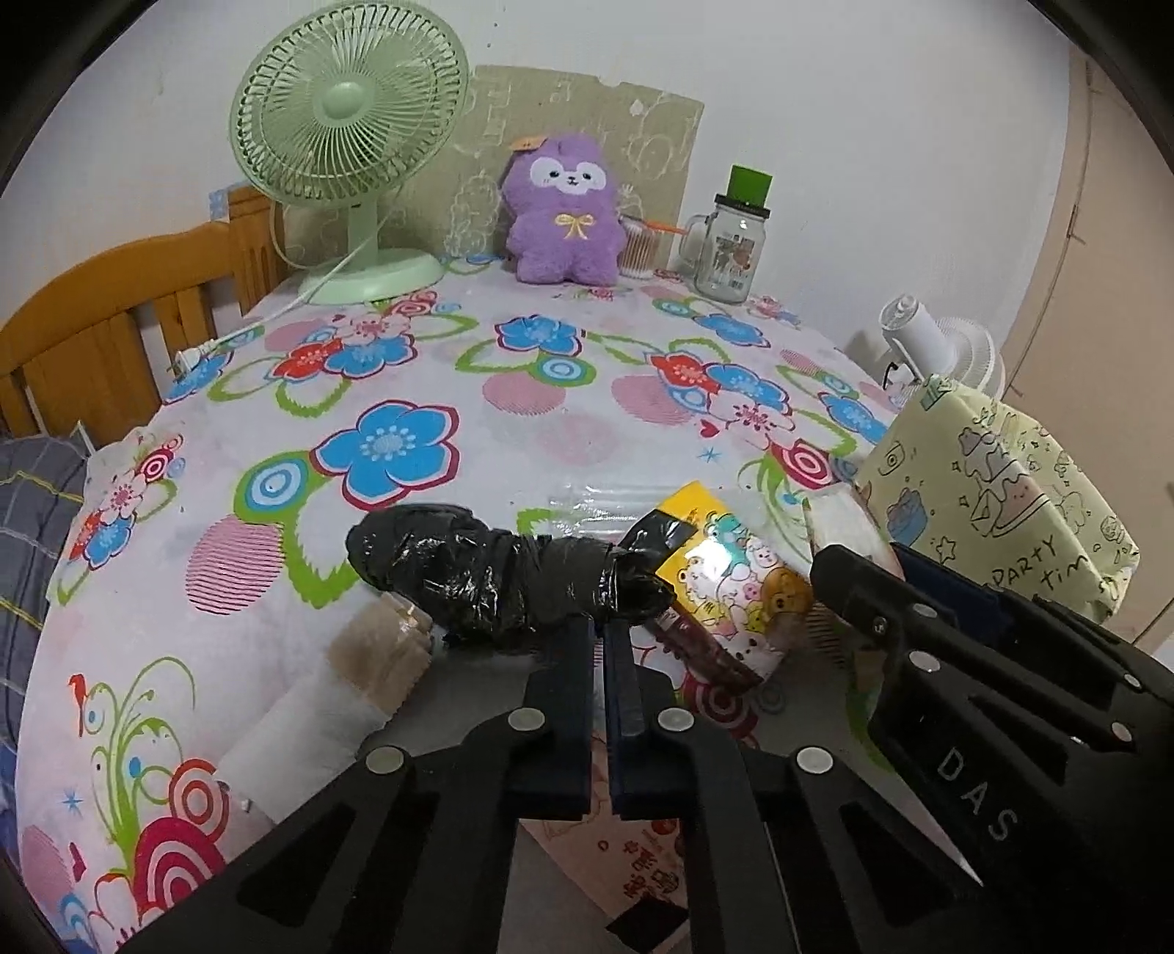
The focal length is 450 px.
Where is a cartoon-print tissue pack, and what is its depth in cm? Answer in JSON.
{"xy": [739, 604], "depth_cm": 15.4}
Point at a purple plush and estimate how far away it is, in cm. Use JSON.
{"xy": [560, 190], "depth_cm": 41.0}
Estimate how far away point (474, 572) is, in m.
0.137
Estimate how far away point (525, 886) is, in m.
0.098
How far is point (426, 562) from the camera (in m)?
0.138
